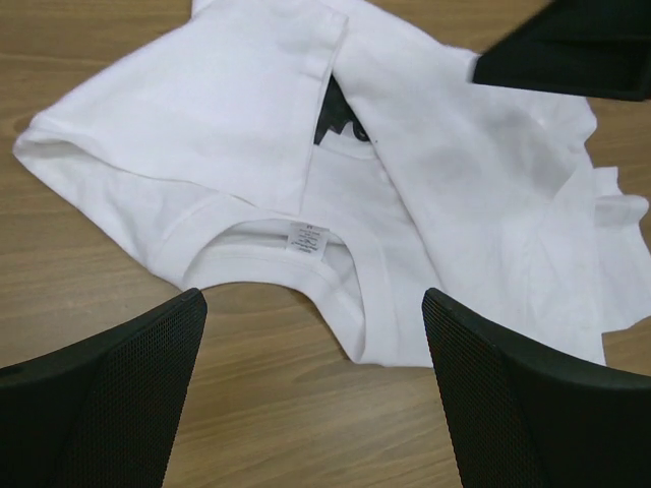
Euclidean the white t-shirt at pixel (254, 112)–the surface at (206, 139): 4.6 cm
further back: the white t-shirt at pixel (254, 112) or the surface at (479, 466): the white t-shirt at pixel (254, 112)
the table at pixel (71, 290)–the surface at (189, 286) distance: 7.6 cm
the surface at (206, 139) or the table at pixel (71, 290) in front: the table at pixel (71, 290)
